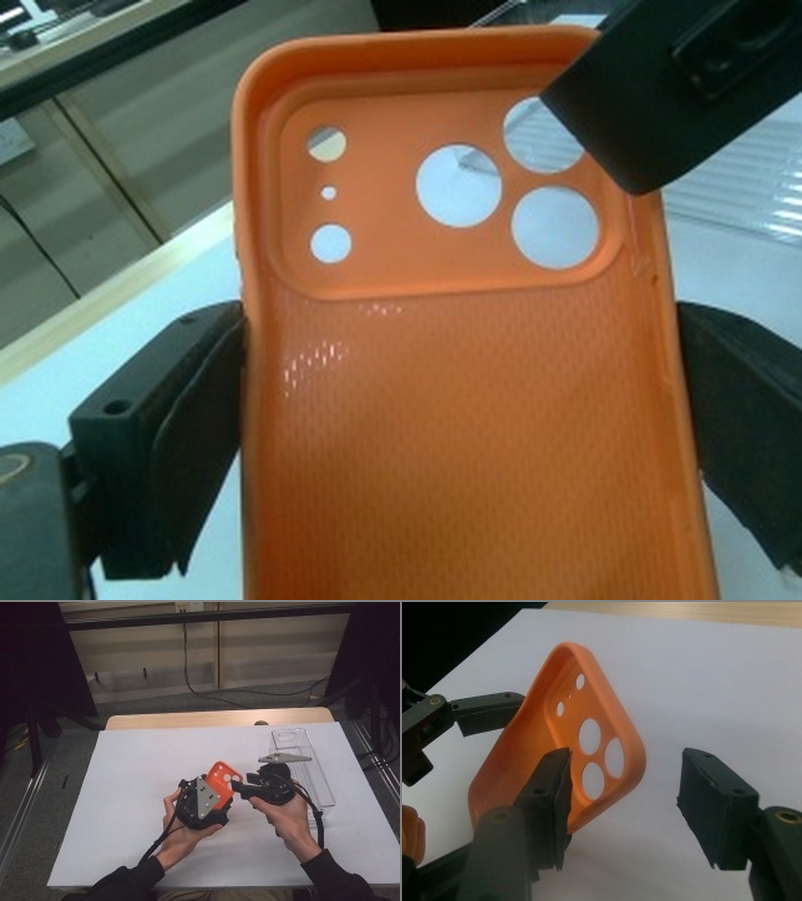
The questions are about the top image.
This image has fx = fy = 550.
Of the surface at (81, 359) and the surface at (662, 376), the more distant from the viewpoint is the surface at (81, 359).
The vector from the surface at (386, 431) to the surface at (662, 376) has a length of 4.6 centimetres.
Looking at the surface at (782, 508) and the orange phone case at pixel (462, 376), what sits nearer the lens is the surface at (782, 508).
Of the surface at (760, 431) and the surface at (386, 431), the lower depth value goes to the surface at (760, 431).
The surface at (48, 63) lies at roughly 90.6 centimetres from the camera.
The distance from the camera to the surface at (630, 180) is 8.3 centimetres.
